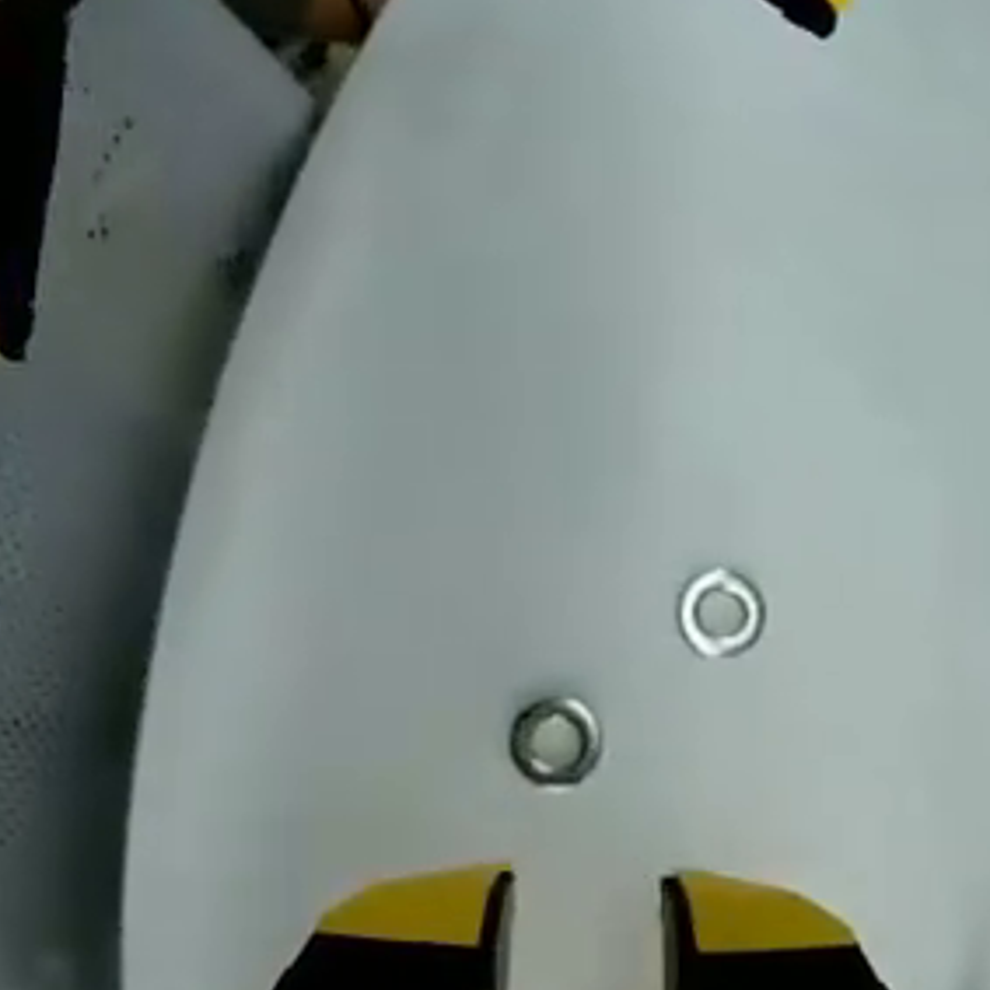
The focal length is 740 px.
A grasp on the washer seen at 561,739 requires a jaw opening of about 1.8 cm.
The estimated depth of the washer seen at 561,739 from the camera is 15.2 cm.
